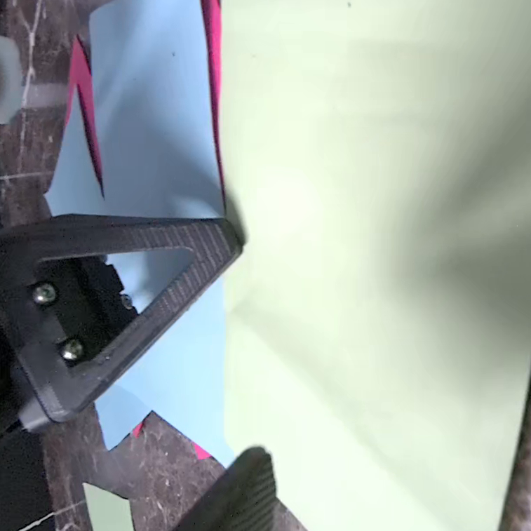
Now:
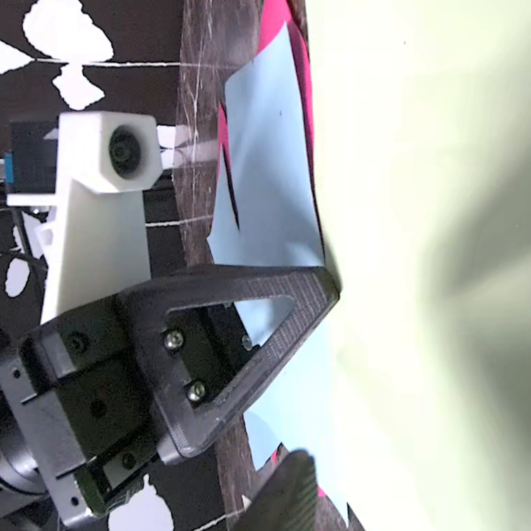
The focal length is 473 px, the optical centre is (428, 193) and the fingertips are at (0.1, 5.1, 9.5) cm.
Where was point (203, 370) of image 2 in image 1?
[79, 328]
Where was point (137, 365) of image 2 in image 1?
out of view
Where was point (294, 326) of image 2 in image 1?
[192, 279]
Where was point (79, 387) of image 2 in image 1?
out of view
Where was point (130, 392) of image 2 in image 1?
out of view
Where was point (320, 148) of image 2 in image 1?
[229, 96]
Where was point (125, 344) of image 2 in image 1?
out of view
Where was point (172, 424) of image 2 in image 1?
[41, 386]
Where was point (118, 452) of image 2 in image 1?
out of view
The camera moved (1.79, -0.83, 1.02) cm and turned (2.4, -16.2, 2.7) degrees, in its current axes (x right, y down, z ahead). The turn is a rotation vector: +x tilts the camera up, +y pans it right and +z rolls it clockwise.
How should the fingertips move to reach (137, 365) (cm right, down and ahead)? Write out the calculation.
Same point in image 1: out of view, so can't triangulate
Depth by eye ~ 17.1 cm
Right of the camera ~ -10.6 cm
Down from the camera ~ 5.8 cm
From the fingertips = (right, down, depth) - fingertips = (-10.6, 5.8, 17.1) - (0.1, 5.1, 9.5) = (-10.7, 0.7, 7.6) cm
Would closing now pinch that exact spot? no
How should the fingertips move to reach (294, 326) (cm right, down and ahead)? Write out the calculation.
Same point in image 1: (192, 279)
Lens distortion: small
Corrected for the turn = (192, 279) rotated by (-2.4, 16.2, -2.7) degrees = (345, 298)
Shift in x = 345 - 294 = 51 px
Pixels from centre = 345 - 428 = -83 px
Depth = (focal length * move right - pixels from centre * move ahead) / shift = (473 * 1.79 - (-83) * 1.02) / 51 = (846.67 - (-84.66)) / 51 = 931.33 / 51 = 18.3 cm
Right of the camera ~ -5.2 cm
Down from the camera ~ 4.8 cm
From the fingertips = (right, down, depth) - fingertips = (-5.2, 4.8, 18.3) - (0.1, 5.1, 9.5) = (-5.3, -0.3, 8.8) cm
Would closing now pinch that exact spot? no
